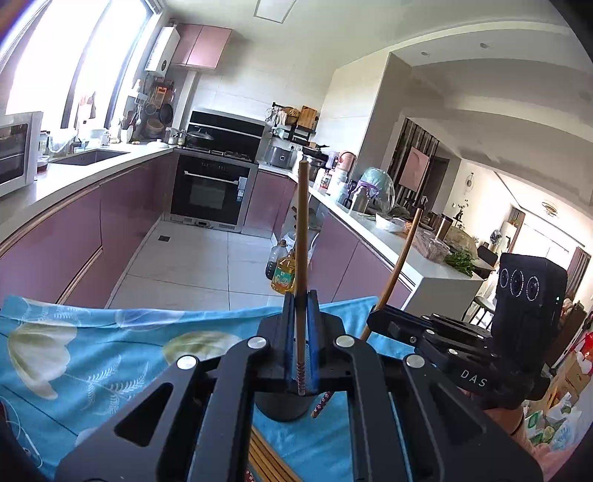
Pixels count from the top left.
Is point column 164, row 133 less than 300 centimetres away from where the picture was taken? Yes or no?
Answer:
yes
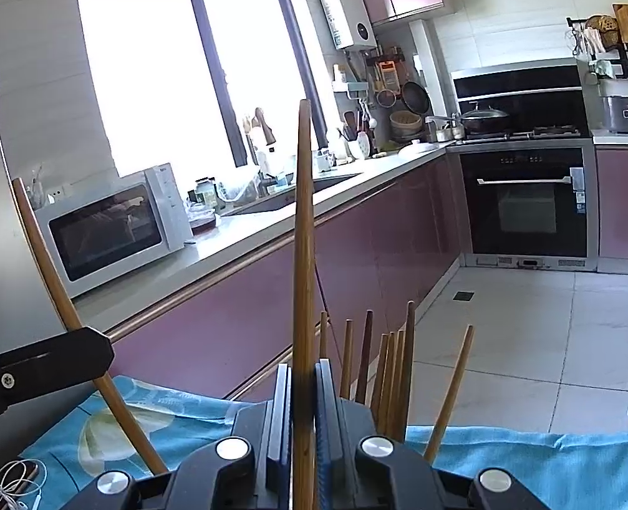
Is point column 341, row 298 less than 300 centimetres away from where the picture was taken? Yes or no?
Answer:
yes
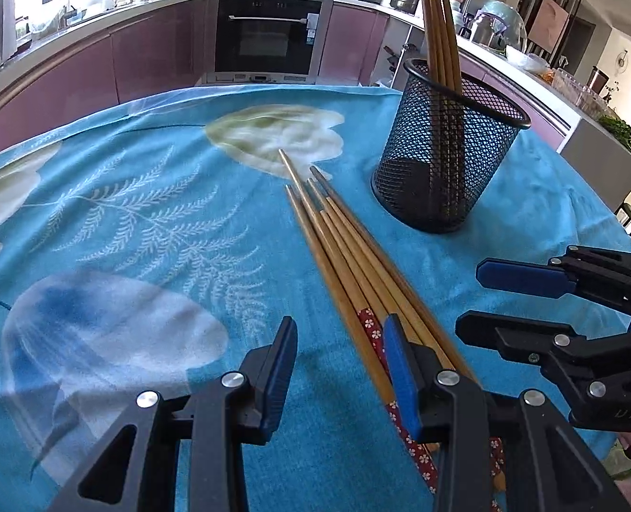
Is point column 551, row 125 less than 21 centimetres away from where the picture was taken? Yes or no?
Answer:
no
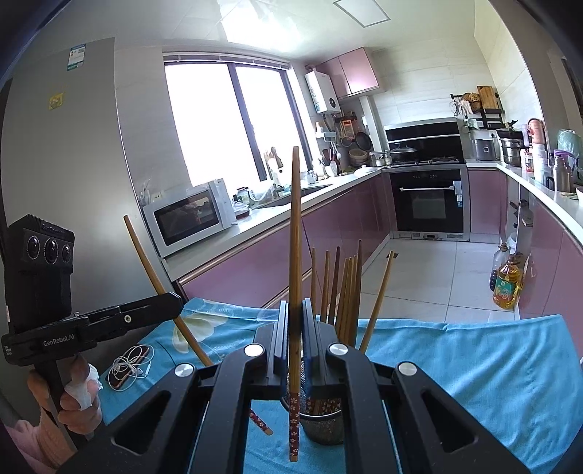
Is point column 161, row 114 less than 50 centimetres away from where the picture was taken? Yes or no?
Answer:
no
